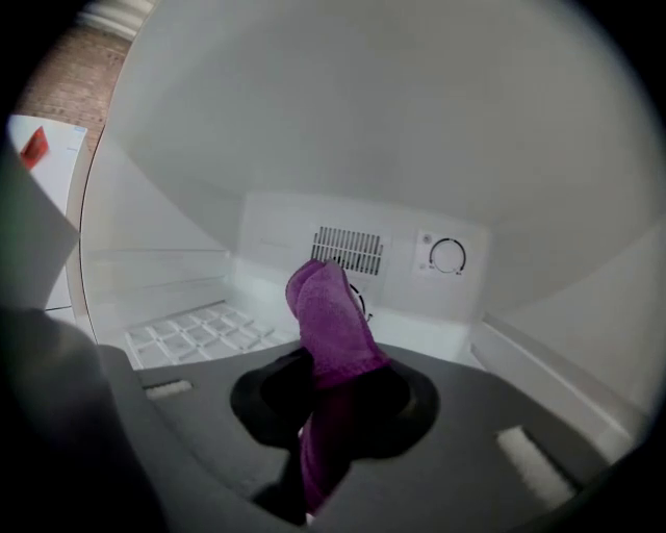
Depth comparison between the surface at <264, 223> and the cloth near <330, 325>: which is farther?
surface at <264, 223>
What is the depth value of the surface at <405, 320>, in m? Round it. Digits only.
0.17
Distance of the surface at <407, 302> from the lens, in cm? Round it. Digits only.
17
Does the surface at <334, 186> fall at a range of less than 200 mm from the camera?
Yes.
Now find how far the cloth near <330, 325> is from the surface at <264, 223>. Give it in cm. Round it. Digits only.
18
